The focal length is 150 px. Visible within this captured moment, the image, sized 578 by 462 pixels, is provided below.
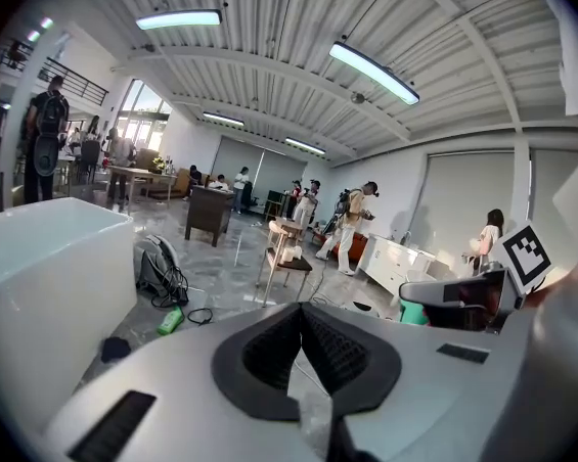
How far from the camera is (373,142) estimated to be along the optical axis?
10.444 feet

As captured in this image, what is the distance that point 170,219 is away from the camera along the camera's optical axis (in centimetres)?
245.2

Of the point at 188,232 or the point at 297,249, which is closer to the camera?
the point at 297,249

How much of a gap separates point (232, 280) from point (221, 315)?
1.602ft

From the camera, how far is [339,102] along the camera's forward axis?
2.248 metres

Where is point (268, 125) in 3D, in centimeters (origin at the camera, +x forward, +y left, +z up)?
(400.7, 63.3, 311.4)

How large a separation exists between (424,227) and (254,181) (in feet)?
14.662

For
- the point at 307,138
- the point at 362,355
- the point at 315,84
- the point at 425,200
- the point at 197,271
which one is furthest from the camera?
the point at 307,138

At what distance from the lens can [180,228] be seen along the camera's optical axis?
7.338ft

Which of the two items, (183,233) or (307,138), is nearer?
(183,233)

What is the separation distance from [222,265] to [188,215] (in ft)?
2.808

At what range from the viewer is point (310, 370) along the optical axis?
75.1 centimetres

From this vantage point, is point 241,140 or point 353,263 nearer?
point 353,263

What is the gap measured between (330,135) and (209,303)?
14.451 ft

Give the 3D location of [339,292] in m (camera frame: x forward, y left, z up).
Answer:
(1.833, -0.630, -0.793)

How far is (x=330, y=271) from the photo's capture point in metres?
2.484

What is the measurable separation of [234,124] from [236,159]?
1.101 metres

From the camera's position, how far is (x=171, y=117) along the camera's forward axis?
11.857 ft

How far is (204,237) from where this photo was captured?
2238mm

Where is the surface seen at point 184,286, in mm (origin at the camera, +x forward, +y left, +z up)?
(1065, 823, -439)

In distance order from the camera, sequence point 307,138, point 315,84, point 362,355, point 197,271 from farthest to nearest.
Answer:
point 307,138, point 315,84, point 197,271, point 362,355

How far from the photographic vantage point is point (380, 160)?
3250 mm

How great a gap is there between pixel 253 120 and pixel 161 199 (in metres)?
3.333
